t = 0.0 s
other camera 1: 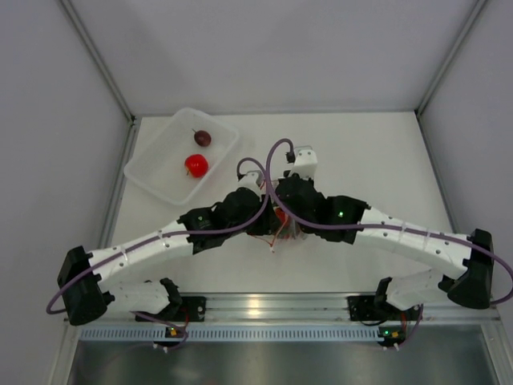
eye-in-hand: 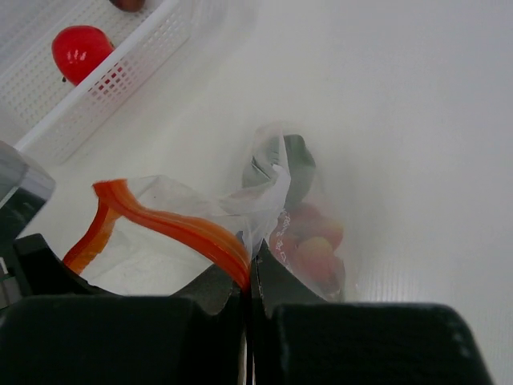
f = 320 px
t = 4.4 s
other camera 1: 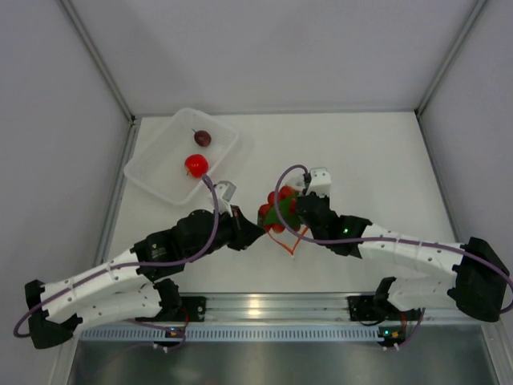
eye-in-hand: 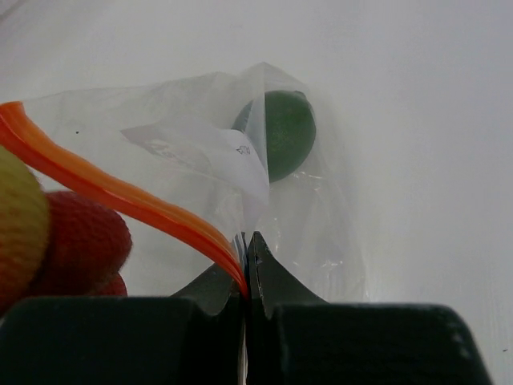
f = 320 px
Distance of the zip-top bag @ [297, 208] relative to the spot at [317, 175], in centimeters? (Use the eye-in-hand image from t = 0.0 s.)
~5.2 centimeters
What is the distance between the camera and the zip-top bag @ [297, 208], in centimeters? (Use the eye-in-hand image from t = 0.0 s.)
~37.5 centimeters
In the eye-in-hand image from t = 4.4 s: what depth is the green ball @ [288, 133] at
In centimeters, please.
~29.1 centimeters
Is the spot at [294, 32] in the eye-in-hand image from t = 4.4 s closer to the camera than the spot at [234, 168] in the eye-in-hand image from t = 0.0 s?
yes
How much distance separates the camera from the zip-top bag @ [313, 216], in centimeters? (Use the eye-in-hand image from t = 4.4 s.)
~28.8 centimeters
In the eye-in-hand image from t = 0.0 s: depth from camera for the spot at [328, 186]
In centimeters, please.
~38.6 centimeters
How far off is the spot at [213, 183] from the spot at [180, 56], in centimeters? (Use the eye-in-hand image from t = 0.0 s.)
~20.5 centimeters
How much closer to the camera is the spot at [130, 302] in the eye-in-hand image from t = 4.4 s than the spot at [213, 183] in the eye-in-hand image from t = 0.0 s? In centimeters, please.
37.1 centimeters
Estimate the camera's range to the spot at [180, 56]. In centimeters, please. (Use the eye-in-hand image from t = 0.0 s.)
~46.0 centimeters
